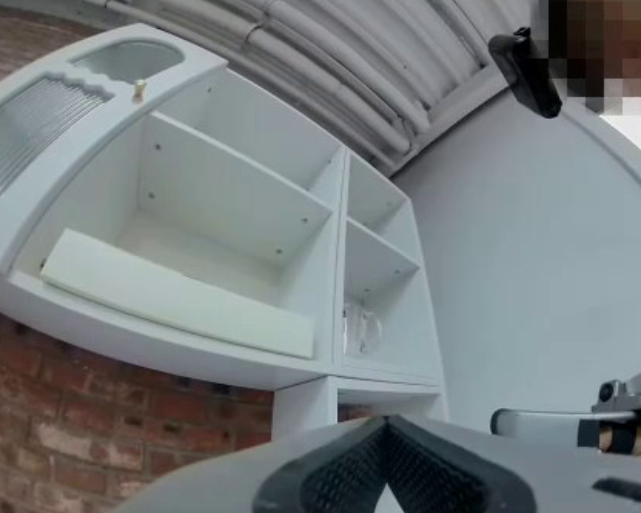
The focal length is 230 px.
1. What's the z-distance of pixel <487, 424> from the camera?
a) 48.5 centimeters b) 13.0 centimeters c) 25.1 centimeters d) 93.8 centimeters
a
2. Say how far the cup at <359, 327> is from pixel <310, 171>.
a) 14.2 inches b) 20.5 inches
b
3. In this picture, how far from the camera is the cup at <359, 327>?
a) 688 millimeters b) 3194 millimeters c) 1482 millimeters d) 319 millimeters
a
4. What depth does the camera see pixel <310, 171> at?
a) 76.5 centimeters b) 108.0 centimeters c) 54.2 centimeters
a
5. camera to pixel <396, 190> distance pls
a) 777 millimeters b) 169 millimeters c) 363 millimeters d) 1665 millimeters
a
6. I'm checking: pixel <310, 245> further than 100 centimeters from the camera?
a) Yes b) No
b
